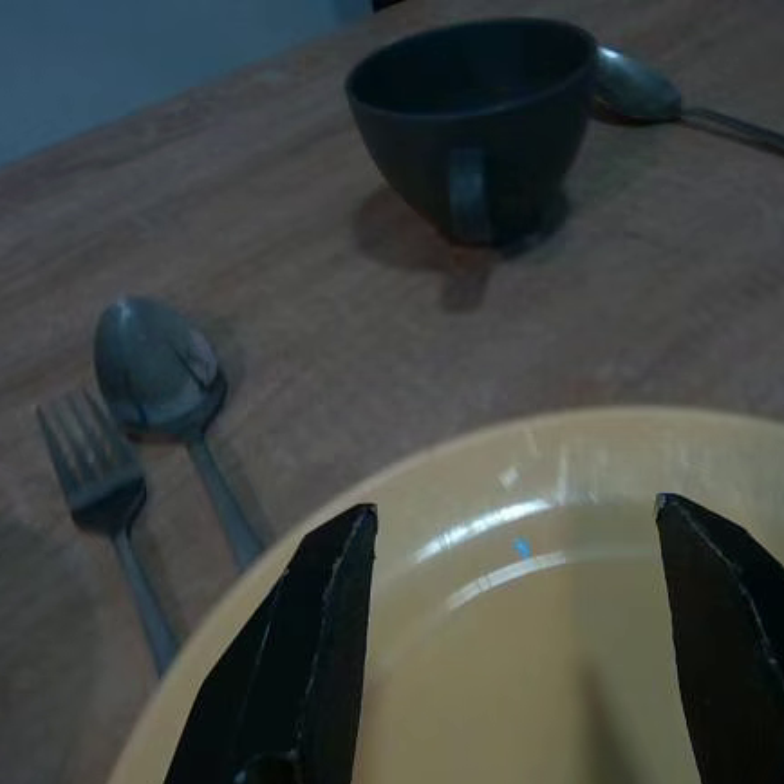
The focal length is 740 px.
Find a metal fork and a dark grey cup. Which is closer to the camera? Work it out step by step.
Metal fork: at (94, 459), depth ≈ 24.3 cm
Dark grey cup: at (499, 76), depth ≈ 30.9 cm
Comparison: 24.3 < 30.9
Answer: metal fork
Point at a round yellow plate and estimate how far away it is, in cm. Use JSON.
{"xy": [524, 739], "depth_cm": 15.2}
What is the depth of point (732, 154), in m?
0.327
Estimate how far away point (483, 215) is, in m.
0.264
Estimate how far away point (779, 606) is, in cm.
8.0
